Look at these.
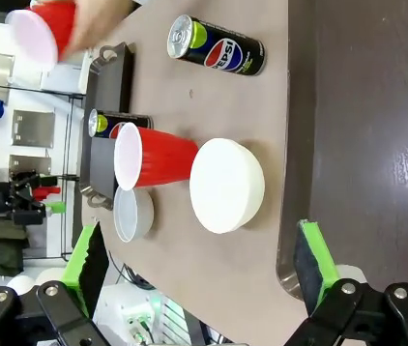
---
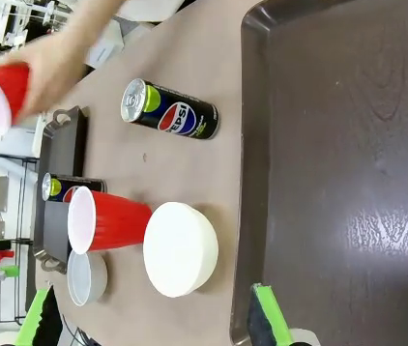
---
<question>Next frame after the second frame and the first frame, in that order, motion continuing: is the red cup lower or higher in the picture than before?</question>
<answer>higher</answer>
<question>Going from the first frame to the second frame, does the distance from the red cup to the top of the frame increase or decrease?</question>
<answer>increase</answer>
